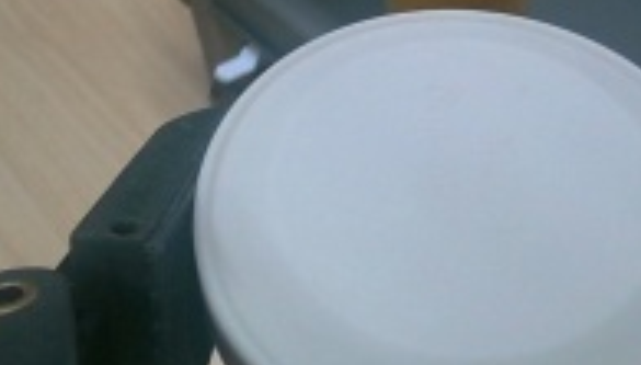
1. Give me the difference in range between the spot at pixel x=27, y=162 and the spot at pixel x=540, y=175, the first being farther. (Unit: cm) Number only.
44.1
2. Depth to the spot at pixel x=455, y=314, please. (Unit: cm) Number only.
7.1
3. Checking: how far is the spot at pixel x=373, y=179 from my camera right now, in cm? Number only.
8.0
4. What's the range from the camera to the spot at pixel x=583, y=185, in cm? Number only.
7.7
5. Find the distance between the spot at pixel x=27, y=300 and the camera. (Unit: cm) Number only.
6.9
